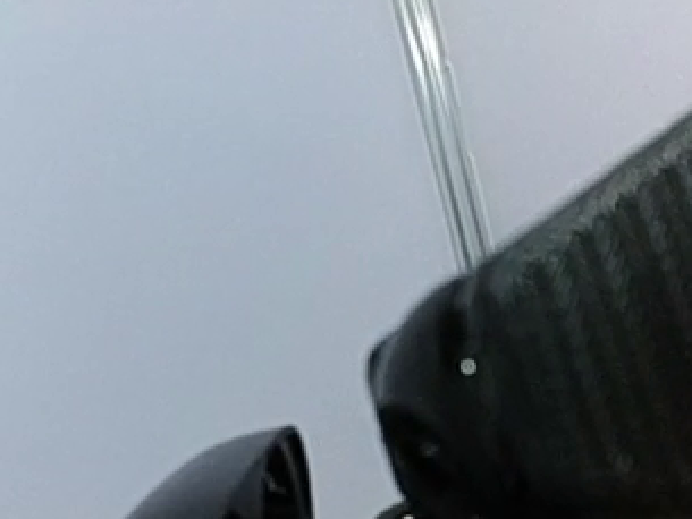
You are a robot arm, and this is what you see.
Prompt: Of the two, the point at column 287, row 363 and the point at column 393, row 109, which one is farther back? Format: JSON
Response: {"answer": "point at column 393, row 109"}

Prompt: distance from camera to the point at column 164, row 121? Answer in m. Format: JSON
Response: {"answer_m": 0.651}

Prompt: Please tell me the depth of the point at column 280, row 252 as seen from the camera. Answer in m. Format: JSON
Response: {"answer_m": 0.717}

